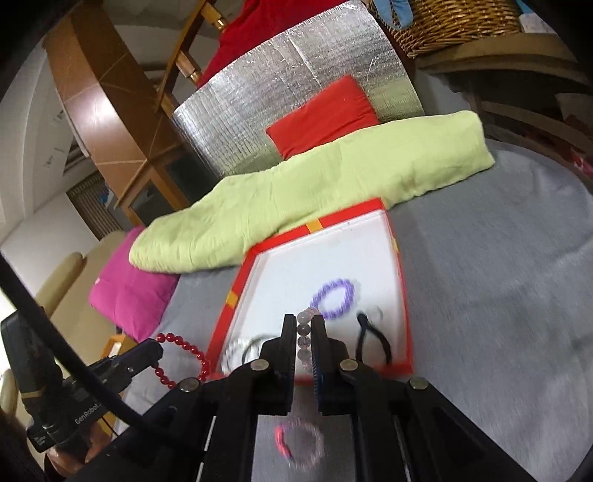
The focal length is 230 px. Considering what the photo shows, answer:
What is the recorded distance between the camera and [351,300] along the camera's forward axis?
24.7 cm

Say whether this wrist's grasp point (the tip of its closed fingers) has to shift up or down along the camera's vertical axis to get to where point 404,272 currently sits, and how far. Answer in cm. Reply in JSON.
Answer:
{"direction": "up", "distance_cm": 2.3}

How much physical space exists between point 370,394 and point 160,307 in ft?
2.099

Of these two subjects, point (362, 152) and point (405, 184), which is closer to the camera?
point (405, 184)

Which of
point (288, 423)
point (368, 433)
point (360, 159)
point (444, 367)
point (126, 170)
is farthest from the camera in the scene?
point (126, 170)

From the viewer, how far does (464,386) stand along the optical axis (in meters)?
0.124

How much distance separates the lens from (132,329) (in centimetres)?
48.2

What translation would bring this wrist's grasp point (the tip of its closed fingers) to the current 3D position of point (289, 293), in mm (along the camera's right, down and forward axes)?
(-17, 10, 193)

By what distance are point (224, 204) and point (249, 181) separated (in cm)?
12.4

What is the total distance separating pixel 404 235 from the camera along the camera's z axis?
0.289 meters

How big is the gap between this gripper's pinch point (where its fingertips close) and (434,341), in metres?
0.130

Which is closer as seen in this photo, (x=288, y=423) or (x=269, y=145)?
(x=288, y=423)

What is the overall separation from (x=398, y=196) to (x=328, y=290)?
0.192 m

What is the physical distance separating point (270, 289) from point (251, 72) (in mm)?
851

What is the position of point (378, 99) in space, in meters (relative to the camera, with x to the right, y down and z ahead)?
(0.292, -0.605, 0.657)

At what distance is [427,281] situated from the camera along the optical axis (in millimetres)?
219

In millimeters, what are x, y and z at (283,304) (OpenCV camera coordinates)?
(-24, 60, 312)

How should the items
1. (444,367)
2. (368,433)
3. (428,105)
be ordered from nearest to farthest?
(368,433) < (444,367) < (428,105)

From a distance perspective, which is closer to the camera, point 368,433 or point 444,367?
point 368,433

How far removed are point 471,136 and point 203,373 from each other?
53.5 cm

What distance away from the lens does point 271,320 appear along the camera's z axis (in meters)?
0.301

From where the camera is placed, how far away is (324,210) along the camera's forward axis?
0.378 meters

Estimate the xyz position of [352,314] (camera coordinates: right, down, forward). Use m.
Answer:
(0.056, 0.058, 0.236)

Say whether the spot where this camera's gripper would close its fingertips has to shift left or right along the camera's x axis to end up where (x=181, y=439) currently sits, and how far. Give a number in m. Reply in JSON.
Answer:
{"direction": "left", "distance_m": 0.034}

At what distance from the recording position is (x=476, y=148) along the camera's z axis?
25.2 centimetres

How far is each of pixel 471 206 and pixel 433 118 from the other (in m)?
0.182

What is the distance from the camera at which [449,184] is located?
307mm
